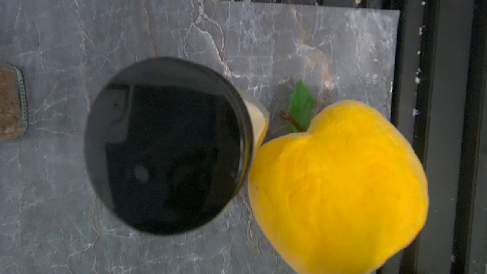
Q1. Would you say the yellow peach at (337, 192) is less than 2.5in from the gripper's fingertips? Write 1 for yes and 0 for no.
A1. 1

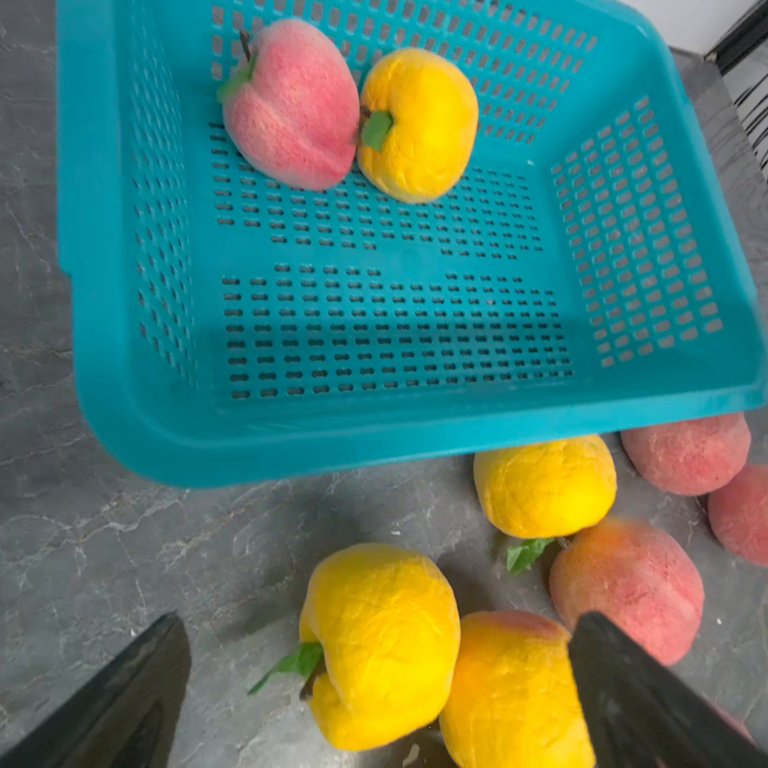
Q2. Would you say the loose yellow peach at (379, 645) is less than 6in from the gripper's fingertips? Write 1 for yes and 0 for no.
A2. 1

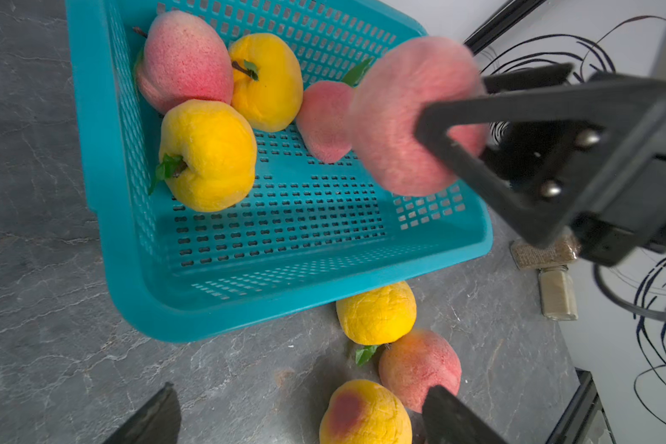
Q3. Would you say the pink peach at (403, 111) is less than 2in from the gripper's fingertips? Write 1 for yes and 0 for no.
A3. 0

